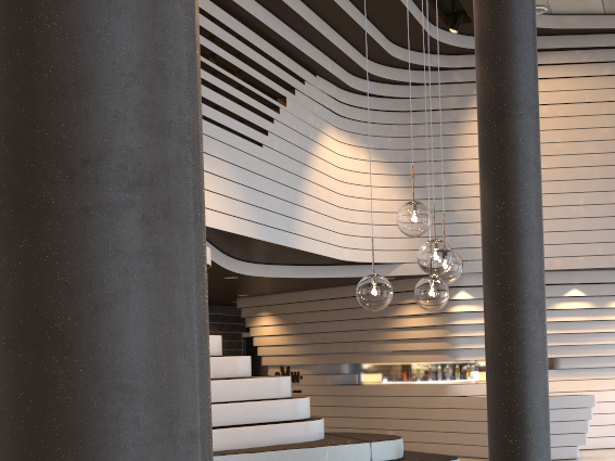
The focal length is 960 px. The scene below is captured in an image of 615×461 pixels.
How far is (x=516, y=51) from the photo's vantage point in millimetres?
5728

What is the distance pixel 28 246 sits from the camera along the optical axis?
4.76ft

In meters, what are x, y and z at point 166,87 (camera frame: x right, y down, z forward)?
(-0.22, -0.22, 1.55)

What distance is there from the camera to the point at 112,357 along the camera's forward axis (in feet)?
4.70

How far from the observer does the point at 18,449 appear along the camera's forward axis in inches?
56.0

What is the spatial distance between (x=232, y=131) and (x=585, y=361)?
23.3ft

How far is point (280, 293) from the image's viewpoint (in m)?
16.8

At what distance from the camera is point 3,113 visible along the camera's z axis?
1489 mm

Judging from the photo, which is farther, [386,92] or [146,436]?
[386,92]

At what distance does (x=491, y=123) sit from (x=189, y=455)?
178 inches

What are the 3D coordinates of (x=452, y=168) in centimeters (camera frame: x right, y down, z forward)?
(207, -87, 1371)

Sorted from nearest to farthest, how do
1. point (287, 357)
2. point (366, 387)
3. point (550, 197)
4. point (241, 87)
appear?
point (241, 87) < point (550, 197) < point (366, 387) < point (287, 357)

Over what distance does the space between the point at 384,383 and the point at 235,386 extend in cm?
846

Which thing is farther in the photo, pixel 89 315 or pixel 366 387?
pixel 366 387

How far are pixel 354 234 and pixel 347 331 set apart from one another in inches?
111

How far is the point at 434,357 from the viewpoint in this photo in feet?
47.0

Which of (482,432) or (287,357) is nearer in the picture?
(482,432)

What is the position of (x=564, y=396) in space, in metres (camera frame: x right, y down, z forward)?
(3.64, 2.34, 13.17)

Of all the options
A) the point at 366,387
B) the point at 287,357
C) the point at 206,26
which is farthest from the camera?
the point at 287,357

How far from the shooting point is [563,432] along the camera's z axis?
43.0 feet

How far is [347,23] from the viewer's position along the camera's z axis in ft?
39.1

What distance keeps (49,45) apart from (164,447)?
62 centimetres

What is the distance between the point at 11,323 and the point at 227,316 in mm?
16750
